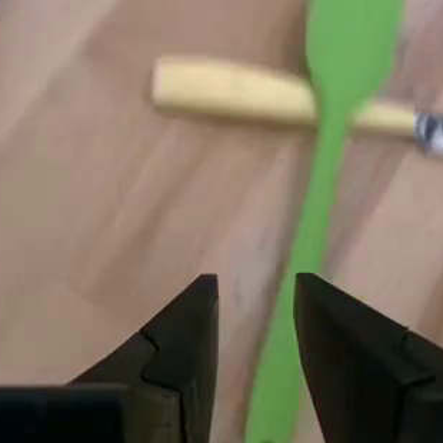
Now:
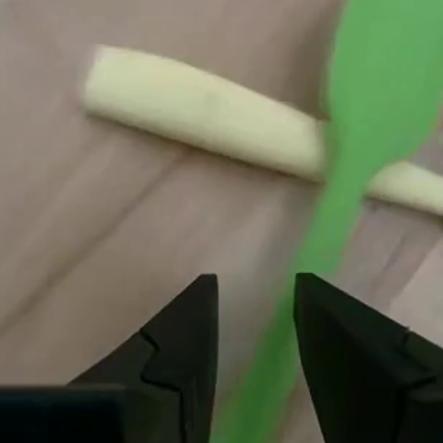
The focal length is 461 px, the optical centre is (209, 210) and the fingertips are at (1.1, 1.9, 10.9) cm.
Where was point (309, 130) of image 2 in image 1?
[304, 92]
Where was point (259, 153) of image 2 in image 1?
[272, 119]
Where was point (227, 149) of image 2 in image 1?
[250, 117]
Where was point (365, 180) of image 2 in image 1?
[347, 122]
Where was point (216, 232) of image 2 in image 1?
[251, 177]
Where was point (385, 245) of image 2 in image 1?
[369, 163]
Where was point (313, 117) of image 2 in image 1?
[305, 82]
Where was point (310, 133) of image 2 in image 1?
[305, 94]
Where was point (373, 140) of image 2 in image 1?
[350, 94]
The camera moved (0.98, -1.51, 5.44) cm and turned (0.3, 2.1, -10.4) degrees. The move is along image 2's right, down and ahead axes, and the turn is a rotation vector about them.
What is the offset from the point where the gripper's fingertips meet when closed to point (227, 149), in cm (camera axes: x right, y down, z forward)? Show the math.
Match in image 1: (250, 117)
Lens distortion: small
Corrected for the turn = (250, 117) rotated by (-0.3, -2.1, 10.4) degrees = (249, 127)
Shift in x = 249 - 227 = 22 px
Pixels from centre = 249 - 209 = 40 px
Depth = (focal length · move right - pixels from centre · move ahead) / shift = (461 · 0.98 - 40 · 5.44) / 22 = (451.78 - 217.6) / 22 = 234.18 / 22 = 10.6 cm
Right of the camera = (x - centre x) · depth / focal length = (227 - 209) · 10.6 / 461 = 0.4 cm
Down from the camera = (y - centre y) · depth / focal length = (149 - 210) · 10.6 / 461 = -1.4 cm
Offset = (right, down, depth) - fingertips = (0.4, -1.4, 10.6) - (1.1, 1.9, 10.9) = (-0.7, -3.3, -0.3) cm
Between the fingers? no
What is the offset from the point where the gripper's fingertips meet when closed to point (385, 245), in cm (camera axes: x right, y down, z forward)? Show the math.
Match in image 1: (369, 163)
Lens distortion: small
Corrected for the turn = (369, 163) rotated by (-0.3, -2.1, 10.4) degrees = (356, 194)
Shift in y = 194 - 245 = -51 px
Pixels from centre = 194 - 210 = -16 px
Depth = (focal length · move down - pixels from centre · move ahead) / shift = (461 · (-1.51) - (-16) · 5.44) / (-51) = (-696.11 - (-87.04)) / (-51) = -609.07 / (-51) = 11.9 cm
Right of the camera = (x - centre x) · depth / focal length = (385 - 209) · 11.9 / 461 = 4.5 cm
Down from the camera = (y - centre y) · depth / focal length = (245 - 210) · 11.9 / 461 = 0.9 cm
Offset = (right, down, depth) - fingertips = (4.5, 0.9, 11.9) - (1.1, 1.9, 10.9) = (3.4, -1.0, 1.0) cm
Between the fingers? maybe
